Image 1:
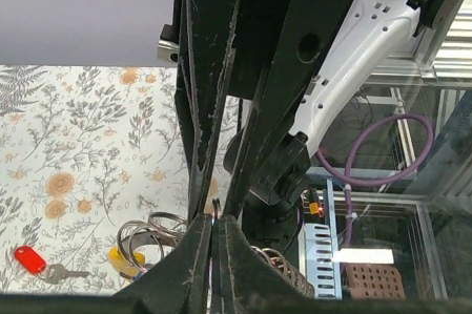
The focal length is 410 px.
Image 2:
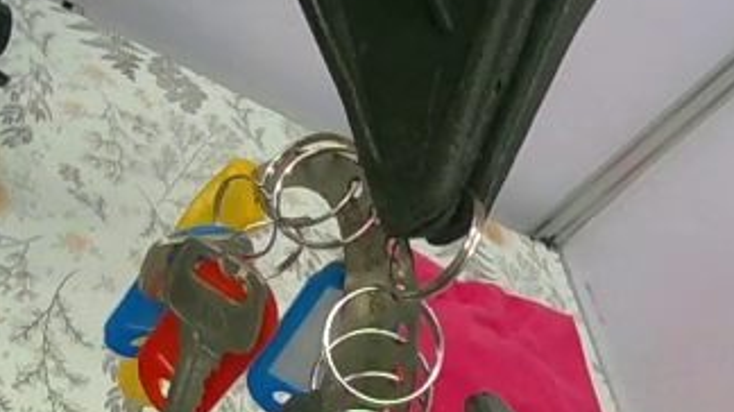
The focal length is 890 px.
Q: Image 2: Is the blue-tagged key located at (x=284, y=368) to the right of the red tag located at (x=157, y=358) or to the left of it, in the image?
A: right
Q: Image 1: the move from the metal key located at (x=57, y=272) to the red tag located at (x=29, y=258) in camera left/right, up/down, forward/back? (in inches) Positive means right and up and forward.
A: (-1.4, 0.6, 0.2)
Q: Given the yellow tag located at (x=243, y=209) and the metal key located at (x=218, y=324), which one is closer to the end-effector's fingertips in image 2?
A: metal key
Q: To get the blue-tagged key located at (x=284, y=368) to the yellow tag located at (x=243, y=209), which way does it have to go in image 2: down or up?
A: up
